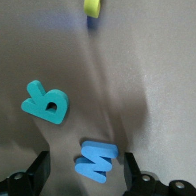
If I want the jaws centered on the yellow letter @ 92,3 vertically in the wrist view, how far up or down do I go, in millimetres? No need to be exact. 122 millimeters up.
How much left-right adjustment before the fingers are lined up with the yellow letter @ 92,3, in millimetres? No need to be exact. 8 millimeters right.
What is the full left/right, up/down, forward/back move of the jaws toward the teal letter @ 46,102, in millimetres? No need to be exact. 29 millimeters left, 62 millimeters up, 27 millimeters back.
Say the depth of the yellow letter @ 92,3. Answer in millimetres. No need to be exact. 96 millimeters.
